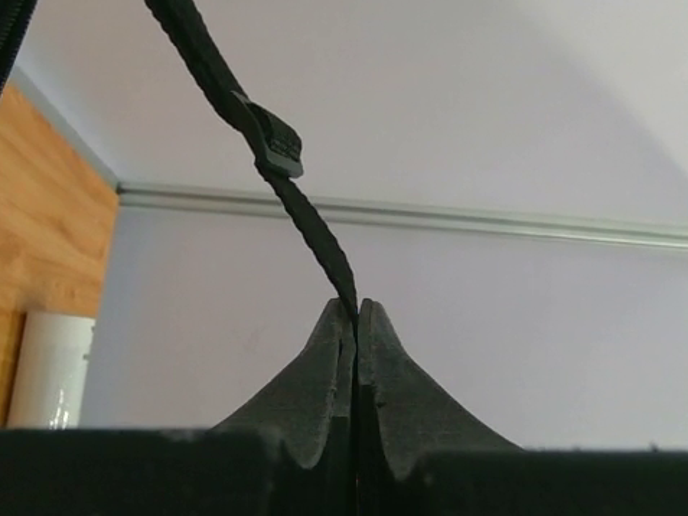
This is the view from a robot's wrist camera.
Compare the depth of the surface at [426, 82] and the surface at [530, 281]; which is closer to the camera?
the surface at [426, 82]

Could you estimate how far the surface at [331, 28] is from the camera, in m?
about 0.506 meters

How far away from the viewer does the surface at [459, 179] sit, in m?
about 0.803 meters

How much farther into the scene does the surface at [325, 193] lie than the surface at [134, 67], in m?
about 0.308 meters

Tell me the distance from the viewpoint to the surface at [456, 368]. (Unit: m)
about 0.887 meters

